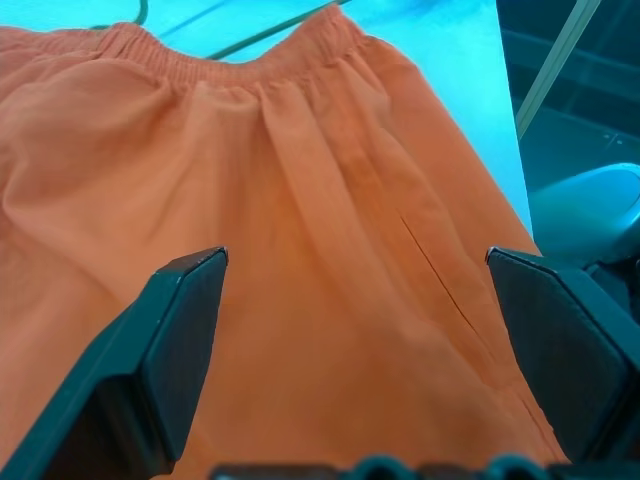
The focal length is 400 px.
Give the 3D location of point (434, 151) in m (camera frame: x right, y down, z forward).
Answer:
(0.050, -0.039, 0.173)

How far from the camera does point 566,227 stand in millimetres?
370

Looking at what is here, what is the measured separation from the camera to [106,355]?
6.1 cm

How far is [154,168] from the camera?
17.1 cm

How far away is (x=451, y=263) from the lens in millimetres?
146

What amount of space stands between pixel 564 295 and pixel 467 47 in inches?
9.80

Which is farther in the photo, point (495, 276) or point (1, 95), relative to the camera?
point (1, 95)

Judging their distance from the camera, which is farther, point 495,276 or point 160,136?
point 160,136

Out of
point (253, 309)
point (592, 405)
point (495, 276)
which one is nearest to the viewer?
point (592, 405)

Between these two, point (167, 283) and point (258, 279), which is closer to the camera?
point (167, 283)

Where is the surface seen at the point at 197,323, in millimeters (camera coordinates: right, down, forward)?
(-25, 17, 81)

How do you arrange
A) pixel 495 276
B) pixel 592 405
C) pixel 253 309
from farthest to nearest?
1. pixel 253 309
2. pixel 495 276
3. pixel 592 405

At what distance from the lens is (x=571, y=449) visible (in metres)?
0.071

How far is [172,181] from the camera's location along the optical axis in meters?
0.163

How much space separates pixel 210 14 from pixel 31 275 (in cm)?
23.5

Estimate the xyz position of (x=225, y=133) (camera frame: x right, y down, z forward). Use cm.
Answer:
(-4.1, -4.7, 17.2)

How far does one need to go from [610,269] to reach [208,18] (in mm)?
387

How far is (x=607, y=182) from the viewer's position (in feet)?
1.123

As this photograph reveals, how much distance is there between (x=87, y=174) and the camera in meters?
0.164

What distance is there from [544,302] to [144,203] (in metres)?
0.144

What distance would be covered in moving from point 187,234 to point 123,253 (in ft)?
0.080

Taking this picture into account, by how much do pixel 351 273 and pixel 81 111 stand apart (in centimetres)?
13.5

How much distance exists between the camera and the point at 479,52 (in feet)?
0.874
